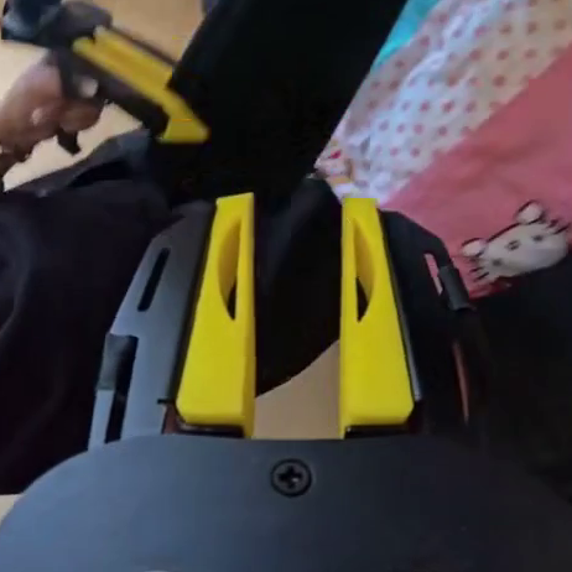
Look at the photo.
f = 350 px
Of pixel column 415, row 74 and pixel column 534, row 73, which one is farther from the camera? pixel column 415, row 74
Is the distance from the camera to pixel column 541, row 211 greater than the distance to pixel column 441, row 166? Answer yes or no. no
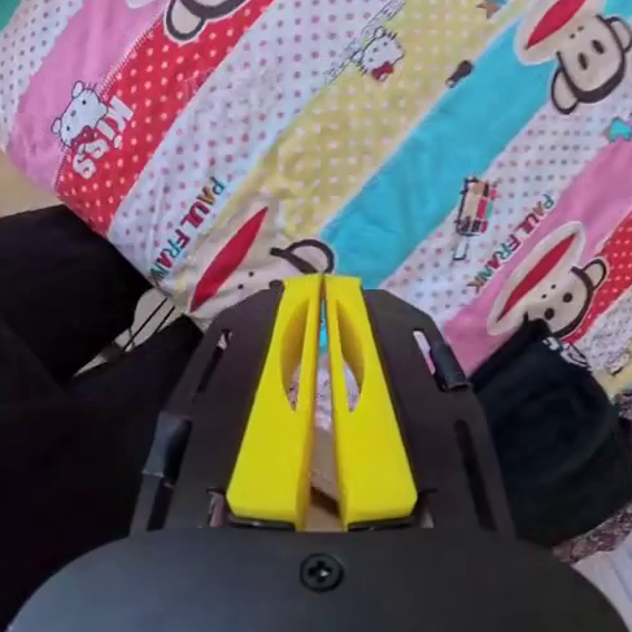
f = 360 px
Of the bed at column 476, row 33 and pixel column 75, row 187, which one is farther from the camera? pixel column 75, row 187
Is the distance from the camera to pixel column 619, row 382 greater than the distance to pixel column 543, row 78? Answer yes or no. yes
